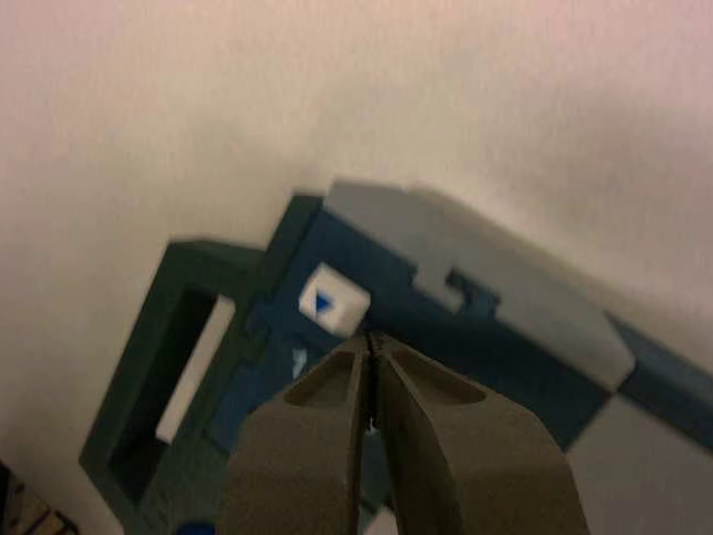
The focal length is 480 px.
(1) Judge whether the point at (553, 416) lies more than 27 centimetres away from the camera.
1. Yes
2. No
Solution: 2
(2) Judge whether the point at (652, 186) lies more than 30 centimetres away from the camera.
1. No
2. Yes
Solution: 1
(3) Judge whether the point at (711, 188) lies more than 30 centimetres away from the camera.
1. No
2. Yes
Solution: 1
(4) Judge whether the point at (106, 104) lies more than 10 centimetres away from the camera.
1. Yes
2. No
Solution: 1
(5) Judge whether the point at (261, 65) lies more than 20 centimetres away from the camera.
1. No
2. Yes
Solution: 2
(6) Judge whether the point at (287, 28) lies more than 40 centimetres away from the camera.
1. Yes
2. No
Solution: 2
